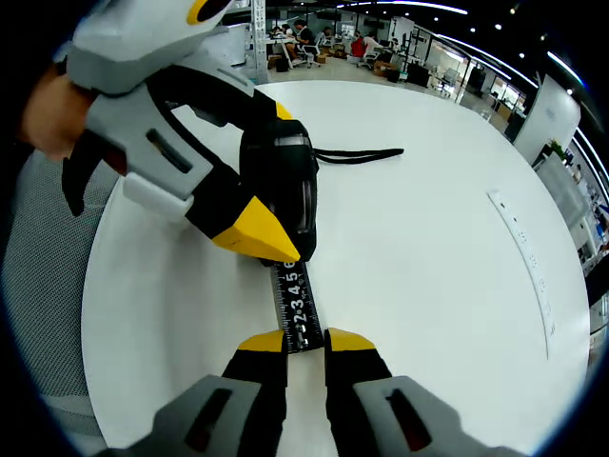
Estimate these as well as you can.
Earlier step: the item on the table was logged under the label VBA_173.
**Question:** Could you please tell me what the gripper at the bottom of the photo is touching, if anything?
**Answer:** Its yellow-tipped fingers appear to be at the end of a black strip marked with white numbers.

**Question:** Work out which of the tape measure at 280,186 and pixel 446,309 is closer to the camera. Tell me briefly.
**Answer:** That would be the tape measure at 280,186.

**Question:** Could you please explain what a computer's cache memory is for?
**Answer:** Cache memory keeps frequently used data close to the processor so that it can be reached more quickly.

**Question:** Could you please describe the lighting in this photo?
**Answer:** The scene is brightly lit, with long white strip lights on the dark ceiling and a table that looks very bright.

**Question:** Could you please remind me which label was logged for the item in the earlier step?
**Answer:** The item was logged under the label VBA_173.

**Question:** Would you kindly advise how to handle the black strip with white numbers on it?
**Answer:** Please grip its end gently and pull it slowly in a straight line so that it doesn't bend or snap back.

